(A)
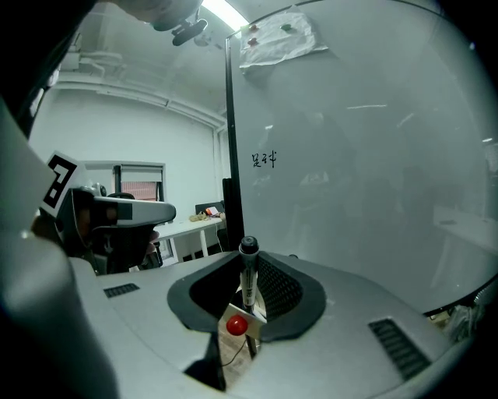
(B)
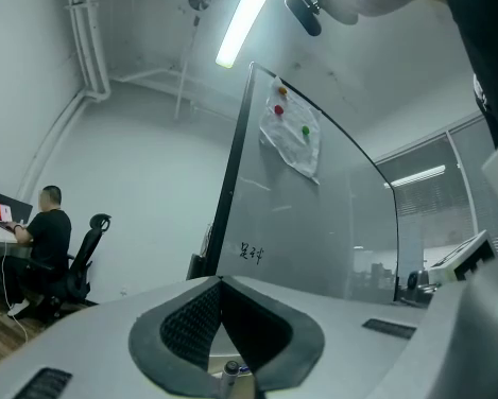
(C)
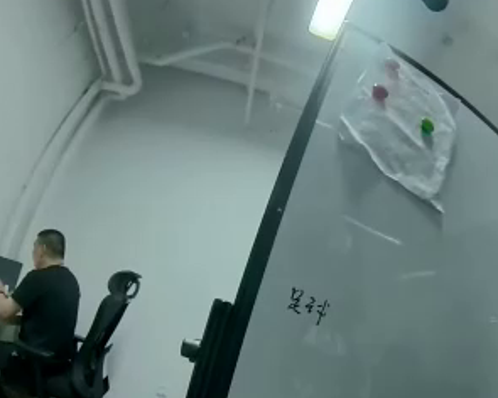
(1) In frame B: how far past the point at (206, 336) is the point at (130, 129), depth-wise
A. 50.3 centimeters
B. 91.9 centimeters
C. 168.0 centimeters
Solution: C
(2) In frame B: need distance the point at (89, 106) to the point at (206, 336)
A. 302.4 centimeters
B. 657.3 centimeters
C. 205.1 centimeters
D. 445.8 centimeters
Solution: A
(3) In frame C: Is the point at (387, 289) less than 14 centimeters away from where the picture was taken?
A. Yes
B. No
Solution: B
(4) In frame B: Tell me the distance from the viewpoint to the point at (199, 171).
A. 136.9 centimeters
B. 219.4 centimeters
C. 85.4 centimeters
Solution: B
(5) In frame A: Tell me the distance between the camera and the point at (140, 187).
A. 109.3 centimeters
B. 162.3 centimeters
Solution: B
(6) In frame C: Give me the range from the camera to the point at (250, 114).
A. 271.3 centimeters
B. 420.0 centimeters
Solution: A
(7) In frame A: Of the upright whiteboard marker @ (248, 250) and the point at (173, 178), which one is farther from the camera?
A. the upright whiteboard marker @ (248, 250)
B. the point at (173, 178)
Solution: B
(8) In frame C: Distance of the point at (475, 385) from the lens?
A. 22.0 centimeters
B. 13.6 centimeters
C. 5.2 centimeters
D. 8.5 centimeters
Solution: A
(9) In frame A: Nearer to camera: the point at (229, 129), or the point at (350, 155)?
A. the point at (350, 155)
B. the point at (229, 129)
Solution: A
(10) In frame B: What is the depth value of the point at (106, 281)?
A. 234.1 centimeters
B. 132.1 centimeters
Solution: B
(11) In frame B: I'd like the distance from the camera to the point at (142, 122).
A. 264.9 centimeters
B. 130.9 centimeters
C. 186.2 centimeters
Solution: C
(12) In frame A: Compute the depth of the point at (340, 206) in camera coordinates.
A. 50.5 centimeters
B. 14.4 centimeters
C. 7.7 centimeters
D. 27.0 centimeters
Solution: B
